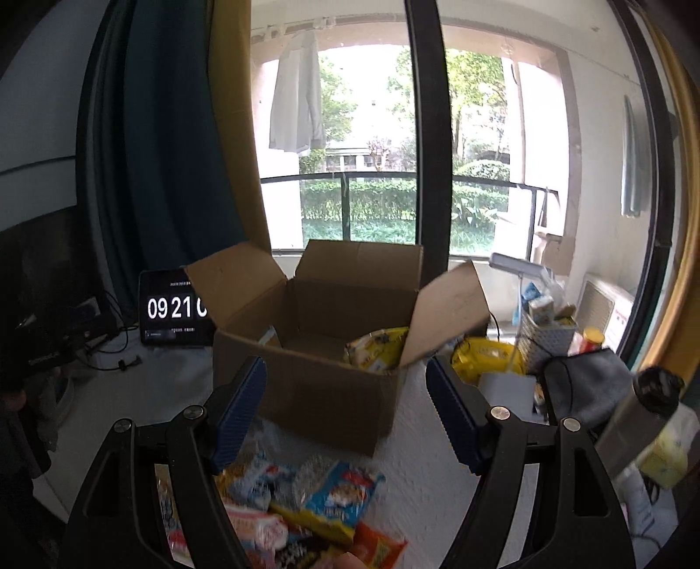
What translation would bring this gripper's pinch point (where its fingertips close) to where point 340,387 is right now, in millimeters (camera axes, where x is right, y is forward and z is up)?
(-9, 168, -81)

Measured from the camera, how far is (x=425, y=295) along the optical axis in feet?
1.44

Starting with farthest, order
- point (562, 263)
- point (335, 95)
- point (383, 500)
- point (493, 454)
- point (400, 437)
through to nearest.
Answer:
point (562, 263), point (335, 95), point (400, 437), point (383, 500), point (493, 454)

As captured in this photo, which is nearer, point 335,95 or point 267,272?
point 267,272

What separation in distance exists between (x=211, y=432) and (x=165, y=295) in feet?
1.91

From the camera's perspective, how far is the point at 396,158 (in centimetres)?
169.9

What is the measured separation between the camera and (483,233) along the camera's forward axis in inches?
75.14

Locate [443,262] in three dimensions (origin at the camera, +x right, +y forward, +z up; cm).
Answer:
(20.8, 55.5, 5.0)

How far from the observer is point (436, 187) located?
0.52 metres

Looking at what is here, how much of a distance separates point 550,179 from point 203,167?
2258 millimetres

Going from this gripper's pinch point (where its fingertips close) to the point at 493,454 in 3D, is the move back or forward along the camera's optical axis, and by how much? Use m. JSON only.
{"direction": "back", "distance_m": 0.076}

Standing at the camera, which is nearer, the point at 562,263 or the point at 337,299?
the point at 337,299

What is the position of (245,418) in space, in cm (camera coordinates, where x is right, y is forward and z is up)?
(-3.6, 8.3, -4.7)

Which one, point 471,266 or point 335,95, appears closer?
point 471,266

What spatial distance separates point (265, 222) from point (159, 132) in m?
0.34

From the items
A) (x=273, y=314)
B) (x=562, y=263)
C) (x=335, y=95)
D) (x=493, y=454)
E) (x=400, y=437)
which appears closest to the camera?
(x=493, y=454)

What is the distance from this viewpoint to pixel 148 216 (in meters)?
0.49

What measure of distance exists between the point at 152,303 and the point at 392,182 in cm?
171.7

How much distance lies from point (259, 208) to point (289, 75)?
1098 millimetres

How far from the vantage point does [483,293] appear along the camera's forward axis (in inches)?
11.82

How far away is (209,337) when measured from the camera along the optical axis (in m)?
0.52

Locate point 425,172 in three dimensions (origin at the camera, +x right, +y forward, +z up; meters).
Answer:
(0.165, 0.515, 0.238)

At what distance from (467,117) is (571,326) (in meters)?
1.85

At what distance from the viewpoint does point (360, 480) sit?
0.24 m

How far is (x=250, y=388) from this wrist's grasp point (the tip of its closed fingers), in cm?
5.3

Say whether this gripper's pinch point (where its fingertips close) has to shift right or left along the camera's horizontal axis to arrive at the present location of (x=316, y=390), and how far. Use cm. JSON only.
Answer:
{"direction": "left", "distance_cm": 3.7}

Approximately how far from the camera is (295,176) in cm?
190.9
